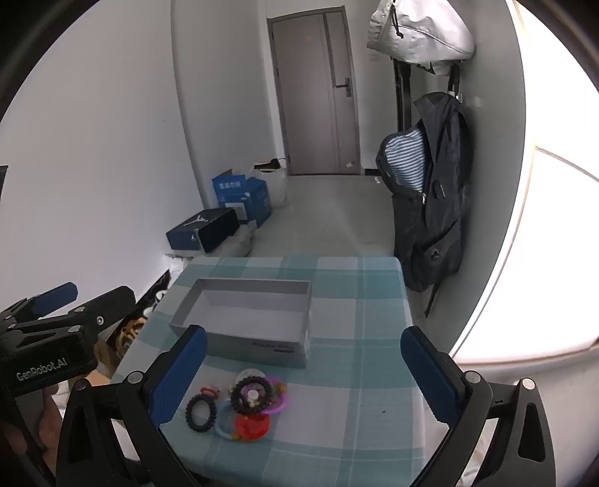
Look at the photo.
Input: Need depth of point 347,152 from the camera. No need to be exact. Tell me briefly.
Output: It's about 229 cm away.
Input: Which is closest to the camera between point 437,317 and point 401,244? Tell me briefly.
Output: That's point 401,244.
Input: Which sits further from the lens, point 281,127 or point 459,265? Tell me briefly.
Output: Probably point 281,127.
